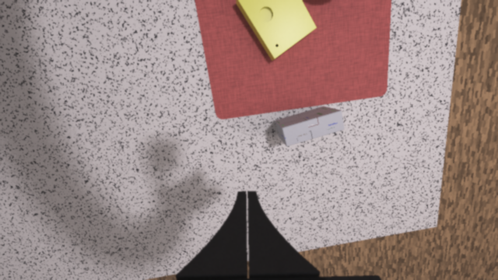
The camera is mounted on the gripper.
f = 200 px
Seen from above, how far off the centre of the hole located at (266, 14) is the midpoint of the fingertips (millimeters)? ~162 millimeters
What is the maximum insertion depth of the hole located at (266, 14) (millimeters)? ~5 millimeters
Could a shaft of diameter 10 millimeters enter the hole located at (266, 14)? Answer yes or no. yes
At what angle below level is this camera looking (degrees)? ~75°
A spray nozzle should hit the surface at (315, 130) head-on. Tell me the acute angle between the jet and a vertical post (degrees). ~0°
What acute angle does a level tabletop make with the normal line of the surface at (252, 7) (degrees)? ~90°
